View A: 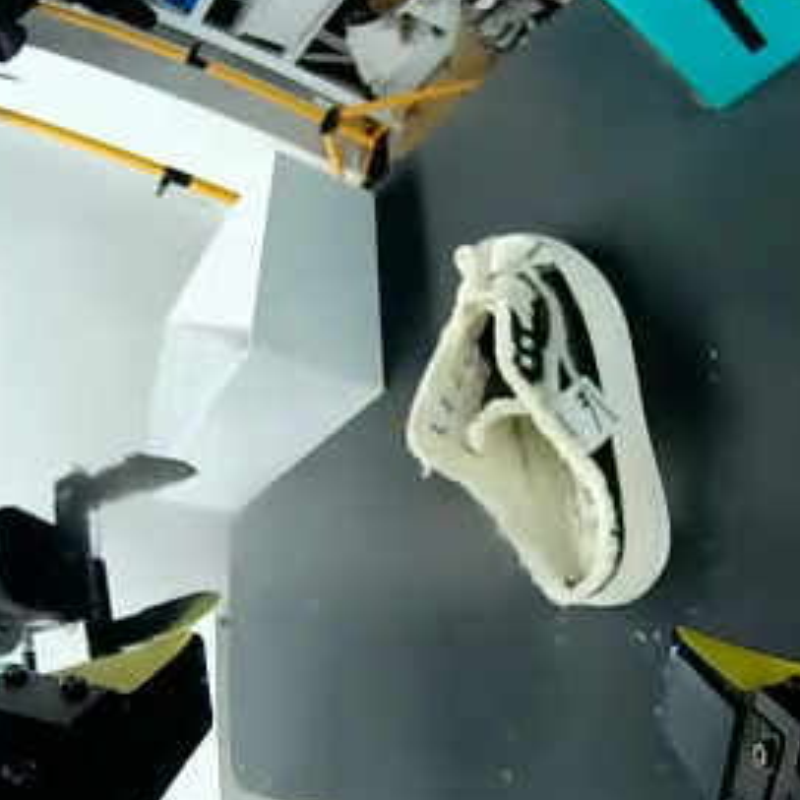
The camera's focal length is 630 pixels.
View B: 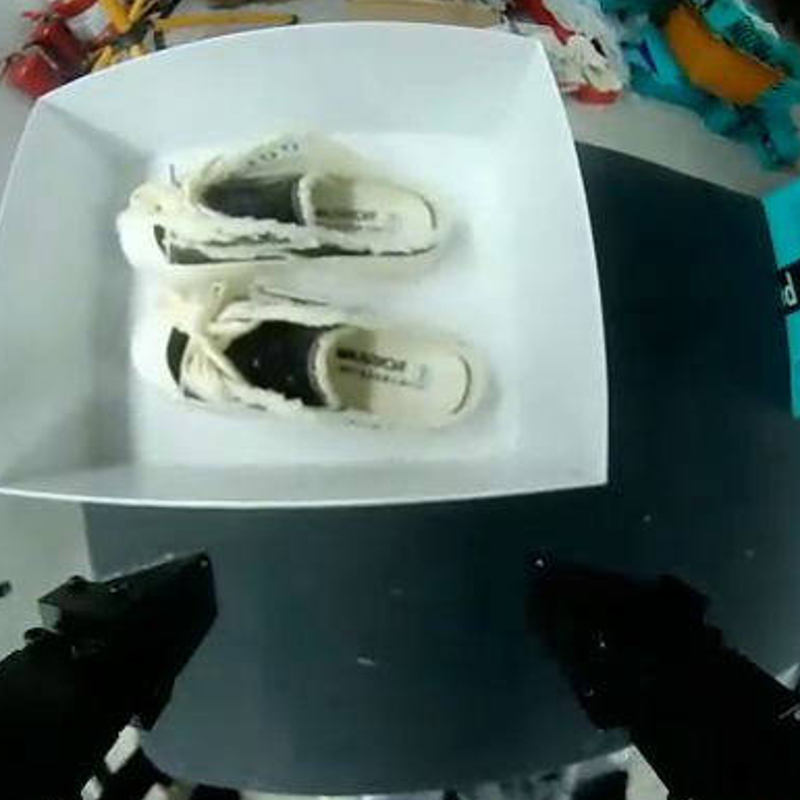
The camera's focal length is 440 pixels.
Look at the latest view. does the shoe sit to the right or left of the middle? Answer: left
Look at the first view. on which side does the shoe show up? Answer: right
